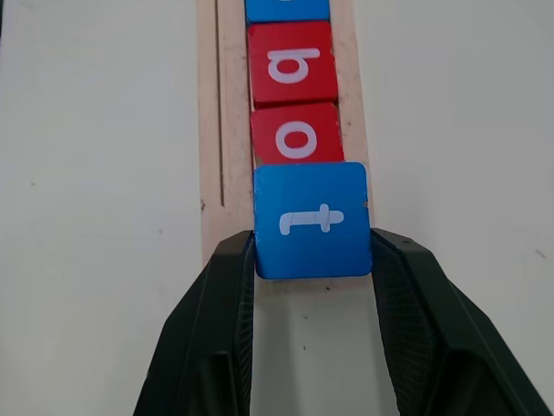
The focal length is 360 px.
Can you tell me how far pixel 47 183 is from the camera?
0.133 metres

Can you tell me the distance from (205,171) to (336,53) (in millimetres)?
66

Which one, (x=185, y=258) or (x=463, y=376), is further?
(x=185, y=258)

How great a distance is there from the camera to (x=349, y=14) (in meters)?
0.139

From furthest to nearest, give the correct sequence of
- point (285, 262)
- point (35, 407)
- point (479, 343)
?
point (35, 407) > point (285, 262) > point (479, 343)

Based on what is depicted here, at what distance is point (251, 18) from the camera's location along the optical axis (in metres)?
0.130

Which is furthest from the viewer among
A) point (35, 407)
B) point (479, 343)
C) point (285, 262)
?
point (35, 407)

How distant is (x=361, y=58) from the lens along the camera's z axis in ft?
0.461

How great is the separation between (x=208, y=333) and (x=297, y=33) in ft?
0.364

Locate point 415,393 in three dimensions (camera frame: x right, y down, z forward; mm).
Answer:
(27, 36, 69)

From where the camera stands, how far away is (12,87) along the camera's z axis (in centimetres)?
13.9

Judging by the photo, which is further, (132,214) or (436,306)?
(132,214)

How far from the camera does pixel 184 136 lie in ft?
0.440

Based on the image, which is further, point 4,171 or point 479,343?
point 4,171

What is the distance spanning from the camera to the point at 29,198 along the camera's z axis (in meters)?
0.132

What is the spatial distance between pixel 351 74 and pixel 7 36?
0.454 ft

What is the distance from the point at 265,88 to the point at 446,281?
0.291 ft

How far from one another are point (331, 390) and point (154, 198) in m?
0.092

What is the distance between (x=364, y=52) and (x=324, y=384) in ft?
0.410

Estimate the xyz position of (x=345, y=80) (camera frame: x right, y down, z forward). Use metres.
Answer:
(0.026, -0.048, 0.135)

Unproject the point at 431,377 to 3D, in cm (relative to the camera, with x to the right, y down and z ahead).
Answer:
(2.7, 3.0, 6.3)

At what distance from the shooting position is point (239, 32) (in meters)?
0.136

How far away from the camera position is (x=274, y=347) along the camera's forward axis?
0.121m
